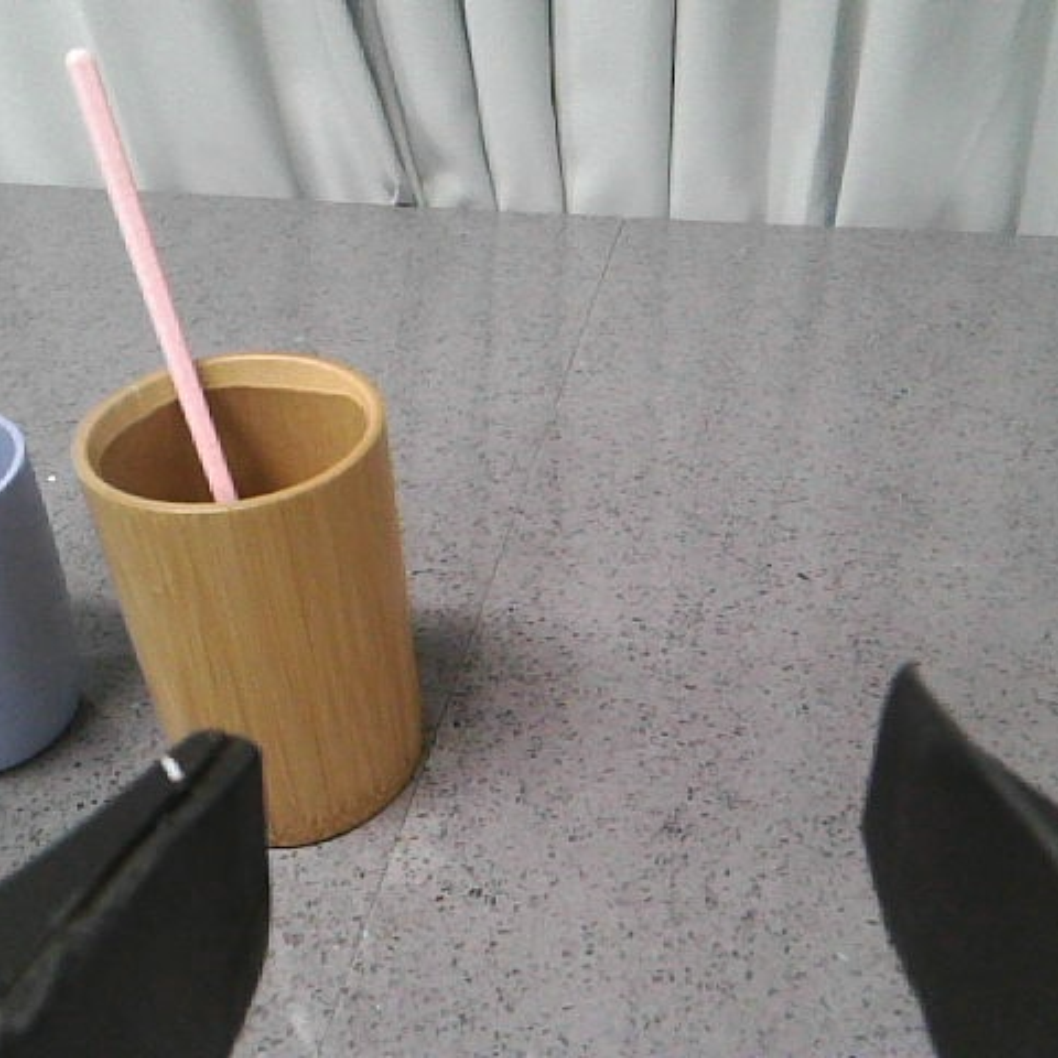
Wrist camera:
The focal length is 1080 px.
Would you mind estimating how wide the cup at column 263, row 600 is?
a: 4.1 cm
b: 14.6 cm
c: 7.7 cm
c
What is the length of the cup at column 263, row 600 at its widest or tallest, whichever is longer?
a: 7.6 cm
b: 14.9 cm
c: 29.2 cm
b
What's the camera depth reading for the cup at column 263, row 600?
a: 15.8 cm
b: 28.3 cm
b
